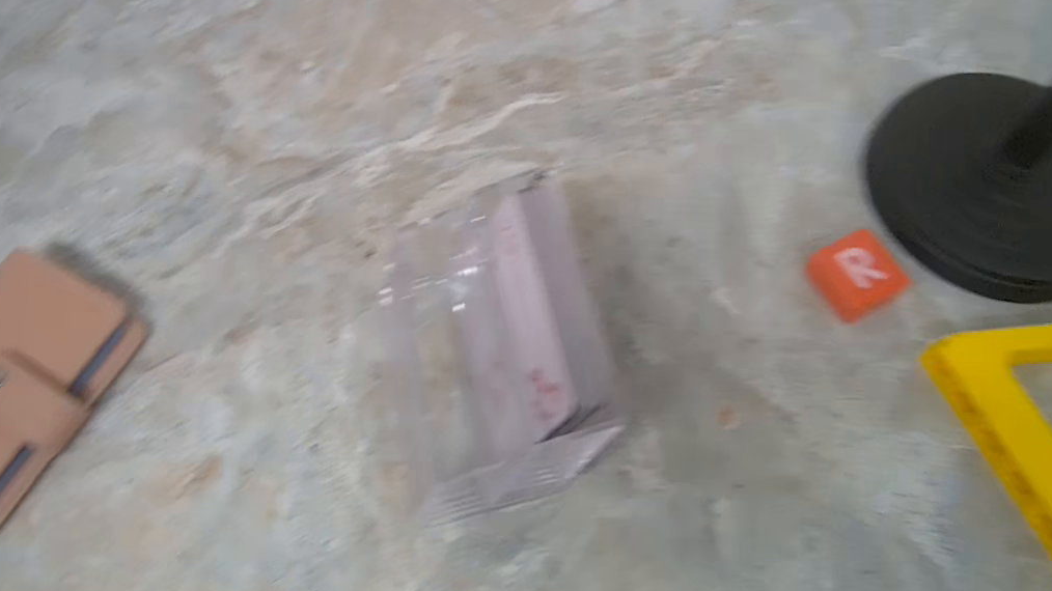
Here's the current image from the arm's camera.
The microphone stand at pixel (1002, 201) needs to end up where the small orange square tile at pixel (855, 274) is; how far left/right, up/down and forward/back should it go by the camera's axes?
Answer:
0.075 metres to the left, then 0.031 metres down, then 0.014 metres back
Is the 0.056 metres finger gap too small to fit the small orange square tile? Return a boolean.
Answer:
false
